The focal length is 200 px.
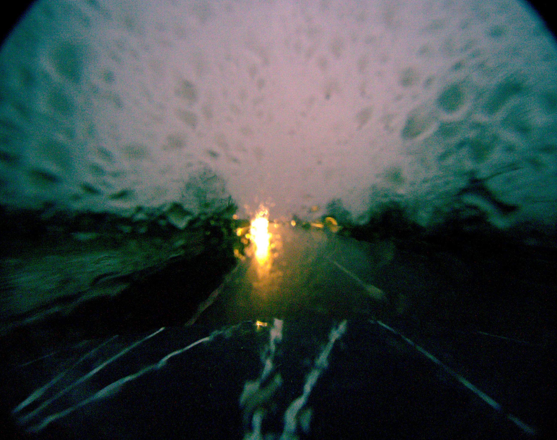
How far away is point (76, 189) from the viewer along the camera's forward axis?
541 cm

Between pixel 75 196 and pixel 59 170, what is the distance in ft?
2.68

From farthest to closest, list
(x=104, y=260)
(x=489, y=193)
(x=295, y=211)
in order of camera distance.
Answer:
1. (x=295, y=211)
2. (x=489, y=193)
3. (x=104, y=260)

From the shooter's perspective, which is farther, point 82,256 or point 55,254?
point 55,254

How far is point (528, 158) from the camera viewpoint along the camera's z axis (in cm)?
1867

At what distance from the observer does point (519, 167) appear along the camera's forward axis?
1906cm

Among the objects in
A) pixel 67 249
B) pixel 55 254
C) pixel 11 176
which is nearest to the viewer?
pixel 11 176

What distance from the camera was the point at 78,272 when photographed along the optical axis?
15.3m

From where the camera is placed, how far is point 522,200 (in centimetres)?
1980

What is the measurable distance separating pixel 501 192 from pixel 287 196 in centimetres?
2665

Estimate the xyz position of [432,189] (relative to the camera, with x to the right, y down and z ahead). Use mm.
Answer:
(21407, -4618, 27337)

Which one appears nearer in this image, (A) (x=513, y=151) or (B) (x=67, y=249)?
(A) (x=513, y=151)

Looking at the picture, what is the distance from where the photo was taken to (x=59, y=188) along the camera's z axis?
206 inches

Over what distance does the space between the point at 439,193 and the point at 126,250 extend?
41.7 m

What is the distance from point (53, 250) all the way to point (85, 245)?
795cm

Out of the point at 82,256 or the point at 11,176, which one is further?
the point at 82,256

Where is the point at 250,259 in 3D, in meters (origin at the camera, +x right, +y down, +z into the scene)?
(-1.26, 1.59, 8.30)

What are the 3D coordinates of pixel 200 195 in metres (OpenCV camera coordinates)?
(-8.33, -2.78, 20.57)

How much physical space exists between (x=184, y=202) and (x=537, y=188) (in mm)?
35481

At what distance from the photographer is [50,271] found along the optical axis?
1550 cm

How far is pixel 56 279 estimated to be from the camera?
13.2 meters

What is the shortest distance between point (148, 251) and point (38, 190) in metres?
27.9

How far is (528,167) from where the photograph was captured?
60.7 ft
